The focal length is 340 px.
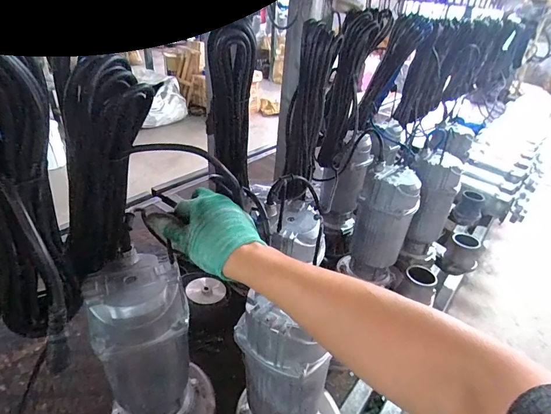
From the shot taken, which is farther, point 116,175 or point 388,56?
point 388,56

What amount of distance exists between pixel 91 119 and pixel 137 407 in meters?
0.427

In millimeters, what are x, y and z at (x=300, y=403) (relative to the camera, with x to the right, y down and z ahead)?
(34, 273, 480)

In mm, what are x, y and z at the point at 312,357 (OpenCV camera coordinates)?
(47, 189, 435)

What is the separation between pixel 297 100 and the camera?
670 millimetres

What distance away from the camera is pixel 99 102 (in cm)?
33.4

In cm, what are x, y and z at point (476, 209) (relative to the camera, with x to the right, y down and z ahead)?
(73.8, 1.0, 126.5)

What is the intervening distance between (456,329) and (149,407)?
468 millimetres

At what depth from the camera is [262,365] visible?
44.7cm

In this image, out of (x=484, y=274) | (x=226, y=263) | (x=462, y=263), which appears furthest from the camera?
(x=484, y=274)

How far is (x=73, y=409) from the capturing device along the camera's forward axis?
0.670 meters

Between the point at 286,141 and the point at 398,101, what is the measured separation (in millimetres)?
660

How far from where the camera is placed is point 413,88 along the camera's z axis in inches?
47.86

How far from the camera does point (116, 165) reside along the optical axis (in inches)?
15.32

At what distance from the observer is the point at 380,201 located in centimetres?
77.7

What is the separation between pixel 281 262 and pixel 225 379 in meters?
0.557

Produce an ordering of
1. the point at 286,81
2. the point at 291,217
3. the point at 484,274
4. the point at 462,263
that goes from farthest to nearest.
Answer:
the point at 484,274 > the point at 462,263 > the point at 286,81 > the point at 291,217

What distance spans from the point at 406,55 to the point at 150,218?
94.5 centimetres

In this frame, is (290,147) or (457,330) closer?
(457,330)

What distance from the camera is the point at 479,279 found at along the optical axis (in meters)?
2.400

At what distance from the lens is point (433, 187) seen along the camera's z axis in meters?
0.907

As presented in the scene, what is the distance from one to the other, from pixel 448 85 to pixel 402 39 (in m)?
0.718

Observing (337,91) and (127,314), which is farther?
(337,91)
